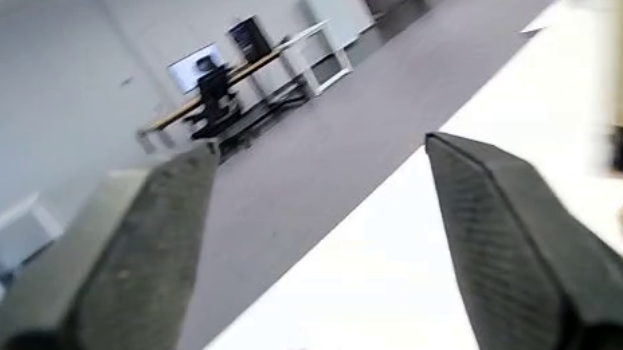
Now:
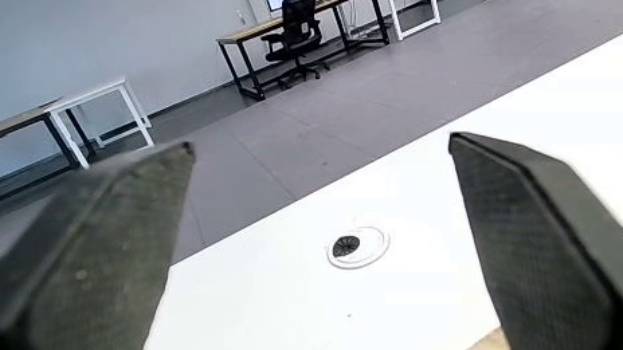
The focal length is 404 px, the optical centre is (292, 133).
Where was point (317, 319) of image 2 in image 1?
out of view
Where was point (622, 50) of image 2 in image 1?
[500, 90]
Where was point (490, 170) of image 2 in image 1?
on the gripper
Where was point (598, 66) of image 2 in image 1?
[485, 109]
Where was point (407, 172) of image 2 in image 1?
[342, 259]
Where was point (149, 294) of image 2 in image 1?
on the gripper
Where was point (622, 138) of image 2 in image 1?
hidden
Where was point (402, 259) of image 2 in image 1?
out of view
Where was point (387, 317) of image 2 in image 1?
out of view
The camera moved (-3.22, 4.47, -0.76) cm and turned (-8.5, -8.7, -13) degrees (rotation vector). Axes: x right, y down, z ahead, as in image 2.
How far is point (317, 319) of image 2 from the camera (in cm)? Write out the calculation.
In image 1: out of view, so can't triangulate
Depth by eye ~ 30.4 cm
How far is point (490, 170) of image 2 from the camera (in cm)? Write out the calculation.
In image 1: it moves with the camera, so can't triangulate
Depth by eye ~ 7.7 cm
